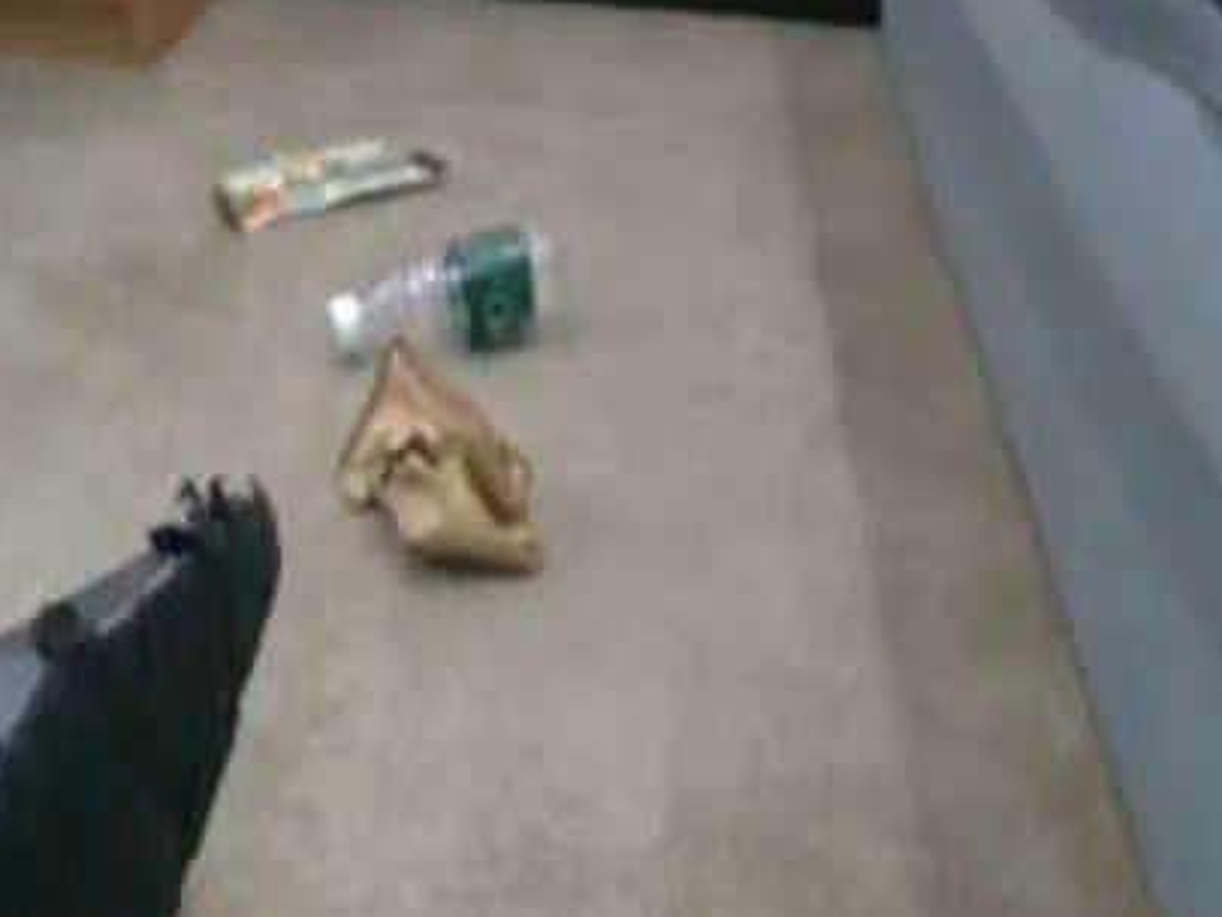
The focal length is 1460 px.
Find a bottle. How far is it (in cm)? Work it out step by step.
Position in the image: (475, 294)
Endpoints: (330, 303), (550, 284)
Span in pixels = sqrt((550 - 330)^2 + (303 - 284)^2) = 221 px
Real span ≈ 16.1 cm
Distance = focal length * real span / span in pixels = 1460 * 16.1 / 221 = 106.4 cm
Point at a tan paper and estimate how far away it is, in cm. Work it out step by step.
Position in the image: (423, 460)
Endpoints: (362, 407), (540, 566)
Span in pixels = sqrt((540 - 362)^2 + (566 - 407)^2) = 239 px
Real span ≈ 15.6 cm
Distance = focal length * real span / span in pixels = 1460 * 15.6 / 239 = 95.3 cm
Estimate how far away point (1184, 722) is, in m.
0.685
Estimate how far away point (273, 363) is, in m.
1.071
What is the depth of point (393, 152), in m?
1.349
